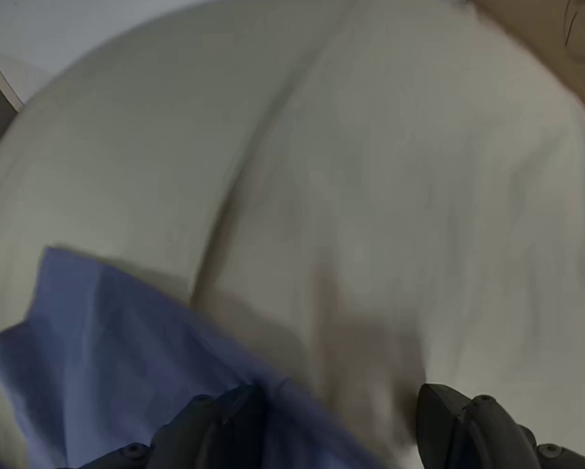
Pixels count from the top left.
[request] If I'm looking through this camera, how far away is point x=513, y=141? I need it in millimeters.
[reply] 128 millimeters
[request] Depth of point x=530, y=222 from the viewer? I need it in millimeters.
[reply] 101 millimeters
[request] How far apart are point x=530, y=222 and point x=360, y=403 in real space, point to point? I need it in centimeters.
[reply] 12.1 centimeters
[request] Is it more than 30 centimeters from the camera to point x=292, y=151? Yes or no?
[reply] no
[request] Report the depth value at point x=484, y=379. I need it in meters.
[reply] 0.073 meters
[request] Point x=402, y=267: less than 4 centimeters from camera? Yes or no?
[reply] no
